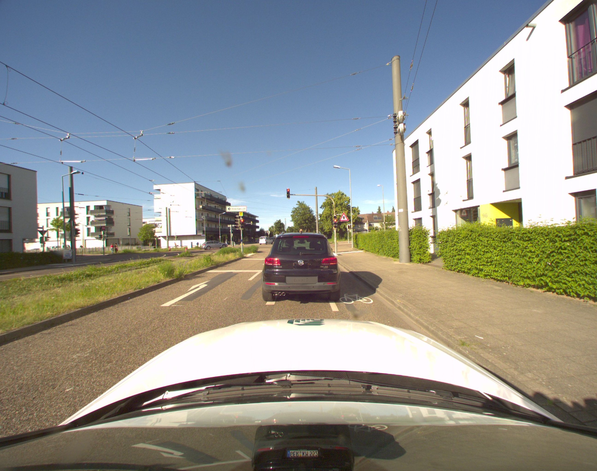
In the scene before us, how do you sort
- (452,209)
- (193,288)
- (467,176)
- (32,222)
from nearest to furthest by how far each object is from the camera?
(193,288) < (467,176) < (452,209) < (32,222)

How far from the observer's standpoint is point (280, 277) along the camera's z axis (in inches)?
186

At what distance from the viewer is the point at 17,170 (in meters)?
20.8

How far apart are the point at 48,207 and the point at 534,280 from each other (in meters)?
92.1

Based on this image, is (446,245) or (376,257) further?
(376,257)

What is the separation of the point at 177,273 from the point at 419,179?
1675 centimetres

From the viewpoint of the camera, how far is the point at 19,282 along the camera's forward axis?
31.2 feet

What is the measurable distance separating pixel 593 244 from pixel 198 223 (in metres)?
63.9

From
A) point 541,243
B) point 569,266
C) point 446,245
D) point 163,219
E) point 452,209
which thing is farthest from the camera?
point 163,219

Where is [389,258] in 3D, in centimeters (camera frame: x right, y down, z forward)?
(488, 137, 1258)

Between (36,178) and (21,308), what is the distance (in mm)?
27142

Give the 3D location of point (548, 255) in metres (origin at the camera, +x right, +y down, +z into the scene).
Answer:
(5.31, 0.45, 4.82)

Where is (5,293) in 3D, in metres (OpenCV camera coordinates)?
(-9.69, 1.91, 7.27)

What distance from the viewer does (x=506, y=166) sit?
9624 millimetres

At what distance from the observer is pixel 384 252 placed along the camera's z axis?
1432cm

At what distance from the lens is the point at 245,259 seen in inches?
606

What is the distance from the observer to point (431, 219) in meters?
15.2

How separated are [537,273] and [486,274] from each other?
5.25ft

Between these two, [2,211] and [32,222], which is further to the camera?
[32,222]

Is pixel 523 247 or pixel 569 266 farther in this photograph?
pixel 523 247

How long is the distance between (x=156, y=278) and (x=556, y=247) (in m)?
10.6

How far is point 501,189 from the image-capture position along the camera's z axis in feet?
31.9

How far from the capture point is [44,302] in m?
5.31
